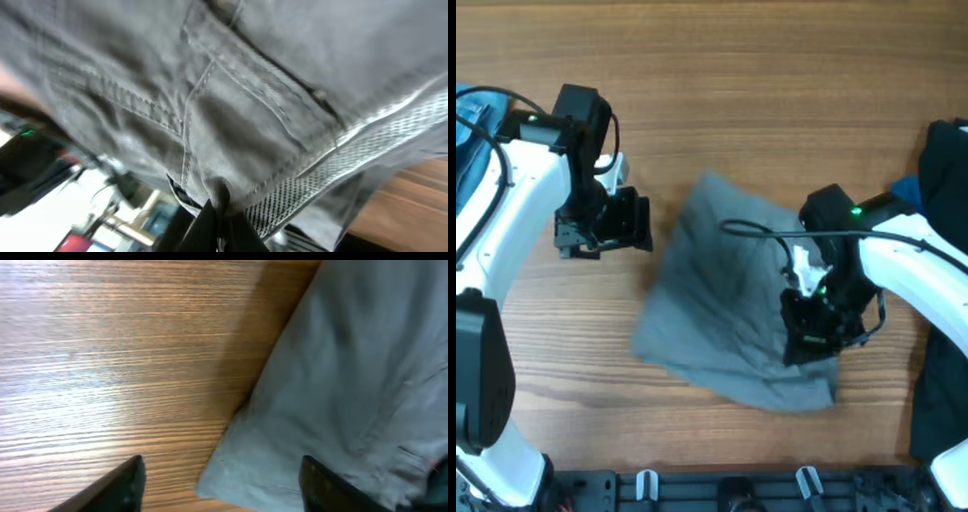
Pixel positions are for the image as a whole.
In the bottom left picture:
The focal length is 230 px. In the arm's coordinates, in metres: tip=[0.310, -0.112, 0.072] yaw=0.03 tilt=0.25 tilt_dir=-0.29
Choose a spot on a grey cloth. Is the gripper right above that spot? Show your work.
Grey cloth: pixel (350, 386)
Going straight down, the gripper lands at: (196, 374)
Error right in the picture: about 0.136 m
Error up in the picture: about -0.024 m
Picture right, in the arm's axes = (cos(yaw), sin(yaw)) = (cos(0.03), sin(0.03)) = (1.000, 0.030)
Picture up, in the arm's axes = (-sin(yaw), cos(yaw)) = (-0.030, 1.000)
Move = error right * picture right + error up * picture up = 0.136 * (1.000, 0.030) + (-0.024) * (-0.030, 1.000) = (0.137, -0.020) m
Target = tip + move = (0.310, -0.112) + (0.137, -0.020) = (0.447, -0.132) m
Length of the move = sqrt(0.137^2 + (-0.020)^2) = 0.138 m
Lined up (within 0.02 m)? 0.138 >= 0.02, so no
